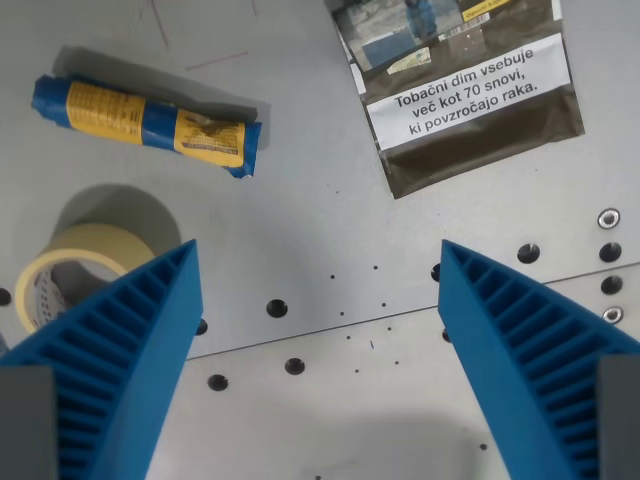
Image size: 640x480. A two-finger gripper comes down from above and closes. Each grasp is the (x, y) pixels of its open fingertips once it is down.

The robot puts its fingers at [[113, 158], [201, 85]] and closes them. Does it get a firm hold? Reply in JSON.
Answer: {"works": true}

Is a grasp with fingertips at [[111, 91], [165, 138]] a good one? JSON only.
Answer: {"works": false, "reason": "too_narrow"}

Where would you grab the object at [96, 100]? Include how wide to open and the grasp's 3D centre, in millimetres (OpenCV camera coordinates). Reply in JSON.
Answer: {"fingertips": [[151, 153], [160, 81]], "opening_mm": 52, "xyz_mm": [-119, -91, 431]}

